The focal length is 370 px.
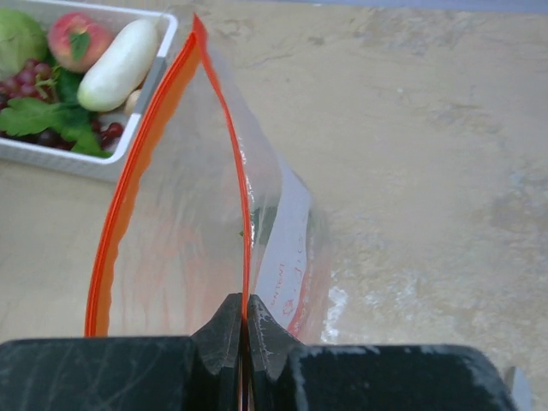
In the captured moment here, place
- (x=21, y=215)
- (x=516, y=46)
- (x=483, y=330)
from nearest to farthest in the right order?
1. (x=483, y=330)
2. (x=21, y=215)
3. (x=516, y=46)

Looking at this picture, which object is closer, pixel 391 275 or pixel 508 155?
pixel 391 275

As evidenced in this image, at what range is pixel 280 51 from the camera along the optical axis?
1.717 ft

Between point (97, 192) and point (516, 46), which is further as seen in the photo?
point (516, 46)

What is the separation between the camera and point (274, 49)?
0.526 metres

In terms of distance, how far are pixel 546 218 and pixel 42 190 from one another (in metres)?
0.601

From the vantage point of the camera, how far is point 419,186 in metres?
0.444

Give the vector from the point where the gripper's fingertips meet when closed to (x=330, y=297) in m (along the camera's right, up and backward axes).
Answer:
(0.072, -0.061, -0.258)

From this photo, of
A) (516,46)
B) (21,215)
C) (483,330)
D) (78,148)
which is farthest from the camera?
(516,46)

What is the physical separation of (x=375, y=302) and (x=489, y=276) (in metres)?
0.124

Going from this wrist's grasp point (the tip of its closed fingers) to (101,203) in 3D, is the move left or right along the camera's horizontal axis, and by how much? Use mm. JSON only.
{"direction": "left", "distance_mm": 204}

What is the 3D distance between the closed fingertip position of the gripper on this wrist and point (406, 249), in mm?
316

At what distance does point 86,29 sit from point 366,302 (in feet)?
1.480

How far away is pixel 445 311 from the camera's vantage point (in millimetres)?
394

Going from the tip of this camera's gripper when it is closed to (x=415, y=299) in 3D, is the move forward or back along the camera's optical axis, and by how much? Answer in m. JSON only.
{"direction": "forward", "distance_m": 0.254}

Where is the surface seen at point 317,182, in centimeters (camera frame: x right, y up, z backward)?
(5.1, 2.7, -45.0)

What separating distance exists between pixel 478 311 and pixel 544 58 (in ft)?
1.140

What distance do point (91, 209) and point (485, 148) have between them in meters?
0.485

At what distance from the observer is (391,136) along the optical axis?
0.469m

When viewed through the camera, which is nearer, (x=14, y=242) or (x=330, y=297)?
(x=330, y=297)

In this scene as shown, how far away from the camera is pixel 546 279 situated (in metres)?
0.403

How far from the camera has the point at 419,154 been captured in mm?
459

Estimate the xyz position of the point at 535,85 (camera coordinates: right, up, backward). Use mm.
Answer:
(329, 152, -488)

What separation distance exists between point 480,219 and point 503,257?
1.80 inches

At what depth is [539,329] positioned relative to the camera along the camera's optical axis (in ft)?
1.266

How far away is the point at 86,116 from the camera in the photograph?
440 millimetres

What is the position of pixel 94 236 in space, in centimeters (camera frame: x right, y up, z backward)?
(-21.7, -3.8, -43.4)
